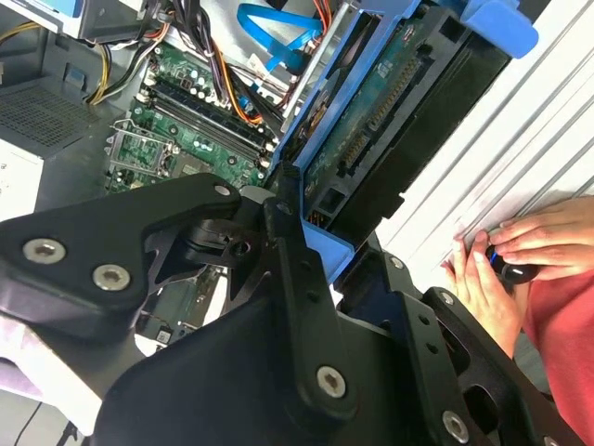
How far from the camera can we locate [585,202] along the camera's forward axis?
448mm

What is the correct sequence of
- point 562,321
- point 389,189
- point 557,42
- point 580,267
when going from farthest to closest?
point 562,321, point 580,267, point 557,42, point 389,189

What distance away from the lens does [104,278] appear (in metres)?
0.067

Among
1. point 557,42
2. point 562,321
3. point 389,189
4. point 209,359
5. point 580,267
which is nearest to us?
point 209,359

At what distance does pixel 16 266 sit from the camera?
0.199 feet

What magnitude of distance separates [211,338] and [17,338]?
3.3 cm

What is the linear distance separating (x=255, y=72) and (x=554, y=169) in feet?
1.234

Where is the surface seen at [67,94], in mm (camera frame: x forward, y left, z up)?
(399, 251, 138)

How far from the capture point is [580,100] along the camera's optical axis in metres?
0.403

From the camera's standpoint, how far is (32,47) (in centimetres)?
38.3

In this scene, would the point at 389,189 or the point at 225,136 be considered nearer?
the point at 389,189

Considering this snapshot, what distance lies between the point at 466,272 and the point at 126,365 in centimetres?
49.9

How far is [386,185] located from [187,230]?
0.065 metres

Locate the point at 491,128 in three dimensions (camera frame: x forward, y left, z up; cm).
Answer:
(42.5, -22.8, 10.6)

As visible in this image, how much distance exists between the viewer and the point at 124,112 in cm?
42.9

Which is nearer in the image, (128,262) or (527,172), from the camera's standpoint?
(128,262)

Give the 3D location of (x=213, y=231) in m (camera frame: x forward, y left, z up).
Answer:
(0.107, 0.024, -0.003)

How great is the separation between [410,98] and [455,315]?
0.068m

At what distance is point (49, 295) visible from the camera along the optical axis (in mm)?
61

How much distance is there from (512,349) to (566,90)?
1.172ft

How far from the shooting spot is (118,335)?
6.8cm

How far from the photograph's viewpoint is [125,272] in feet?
0.231

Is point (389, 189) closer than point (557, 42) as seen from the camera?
Yes
